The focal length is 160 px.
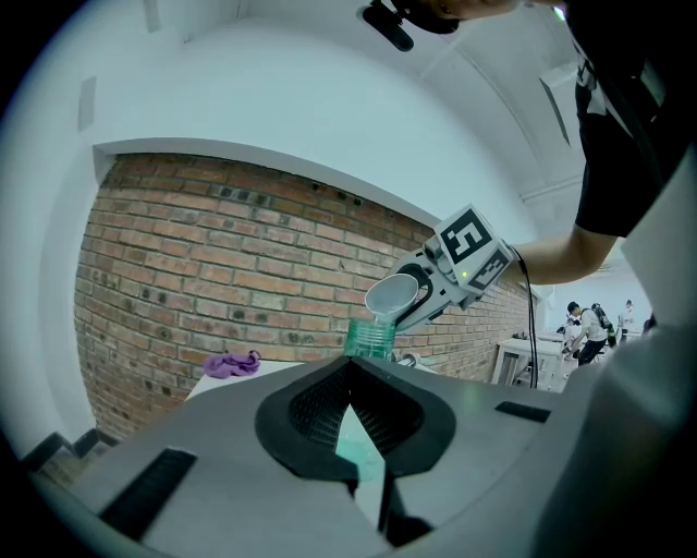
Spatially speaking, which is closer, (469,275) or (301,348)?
(469,275)

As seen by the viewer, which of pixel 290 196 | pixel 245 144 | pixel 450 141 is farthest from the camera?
pixel 450 141

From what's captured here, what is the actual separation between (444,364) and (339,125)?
1.348m

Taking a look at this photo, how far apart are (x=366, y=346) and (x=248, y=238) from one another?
1.745 ft

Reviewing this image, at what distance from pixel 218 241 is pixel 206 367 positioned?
1.303ft

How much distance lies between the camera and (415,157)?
66.8cm

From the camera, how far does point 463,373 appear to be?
3.139ft

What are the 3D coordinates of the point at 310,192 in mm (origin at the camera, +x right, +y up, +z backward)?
(-149, 340, -606)

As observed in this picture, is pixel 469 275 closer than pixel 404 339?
Yes

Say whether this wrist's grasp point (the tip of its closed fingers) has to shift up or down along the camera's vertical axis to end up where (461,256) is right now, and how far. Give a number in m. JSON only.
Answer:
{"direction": "up", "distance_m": 0.078}

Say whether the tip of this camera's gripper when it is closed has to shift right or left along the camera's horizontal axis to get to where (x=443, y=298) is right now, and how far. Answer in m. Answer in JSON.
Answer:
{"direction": "right", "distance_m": 0.119}

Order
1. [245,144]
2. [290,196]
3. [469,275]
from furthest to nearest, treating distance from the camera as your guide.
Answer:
[290,196], [245,144], [469,275]

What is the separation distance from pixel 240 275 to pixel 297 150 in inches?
17.84

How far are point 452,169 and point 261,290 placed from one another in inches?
47.25

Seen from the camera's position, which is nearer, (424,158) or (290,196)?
(290,196)

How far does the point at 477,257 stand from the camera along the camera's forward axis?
0.150m

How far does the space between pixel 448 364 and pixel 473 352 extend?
341 mm

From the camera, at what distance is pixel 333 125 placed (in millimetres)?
506

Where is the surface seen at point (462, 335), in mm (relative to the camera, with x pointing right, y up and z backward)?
(764, -387, -947)

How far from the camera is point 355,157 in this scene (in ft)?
1.744

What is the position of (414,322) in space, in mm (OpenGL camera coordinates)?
(93, -63, -219)

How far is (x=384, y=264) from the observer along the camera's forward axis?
0.719 metres

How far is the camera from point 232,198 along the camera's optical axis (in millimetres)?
491

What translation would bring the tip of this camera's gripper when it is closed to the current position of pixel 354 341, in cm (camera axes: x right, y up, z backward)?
(0.0, -2.9, -9.2)

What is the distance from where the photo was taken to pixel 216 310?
0.455m

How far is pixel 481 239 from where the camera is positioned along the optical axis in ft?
0.487

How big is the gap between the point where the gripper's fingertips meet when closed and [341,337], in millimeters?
539
